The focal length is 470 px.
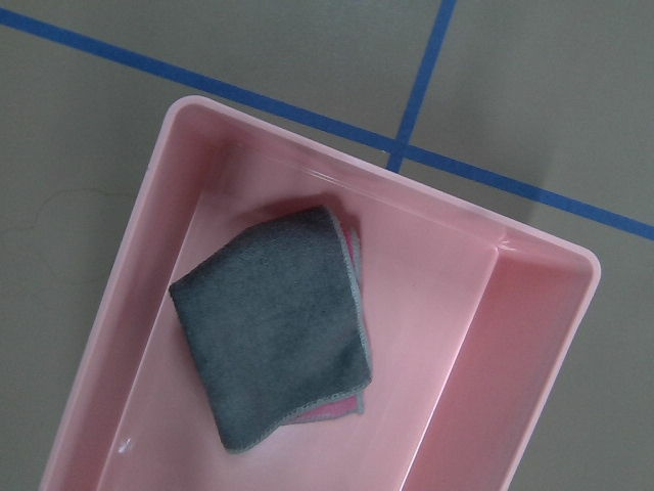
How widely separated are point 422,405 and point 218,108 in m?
0.268

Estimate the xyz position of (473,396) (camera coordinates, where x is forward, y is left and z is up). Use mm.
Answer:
(330, -102, -106)

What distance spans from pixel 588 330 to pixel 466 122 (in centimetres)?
19.0

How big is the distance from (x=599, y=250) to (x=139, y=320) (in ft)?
1.115

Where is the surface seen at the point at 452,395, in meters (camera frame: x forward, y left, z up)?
(0.357, -0.094, -0.114)

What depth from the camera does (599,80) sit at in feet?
1.140

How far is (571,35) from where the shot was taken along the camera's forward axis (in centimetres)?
34.2

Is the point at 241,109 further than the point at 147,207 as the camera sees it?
Yes

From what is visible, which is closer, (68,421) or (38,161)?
(68,421)

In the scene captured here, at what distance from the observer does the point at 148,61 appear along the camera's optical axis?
325 mm

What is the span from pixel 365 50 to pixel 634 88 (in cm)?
20.3

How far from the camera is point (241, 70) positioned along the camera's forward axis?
0.330 m

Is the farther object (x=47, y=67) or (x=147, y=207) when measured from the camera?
(x=47, y=67)

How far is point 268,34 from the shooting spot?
1.076 feet

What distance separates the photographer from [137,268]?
0.263 m

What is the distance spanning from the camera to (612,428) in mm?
383

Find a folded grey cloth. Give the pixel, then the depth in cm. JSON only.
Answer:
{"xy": [274, 322], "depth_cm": 33.0}

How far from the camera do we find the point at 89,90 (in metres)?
0.324
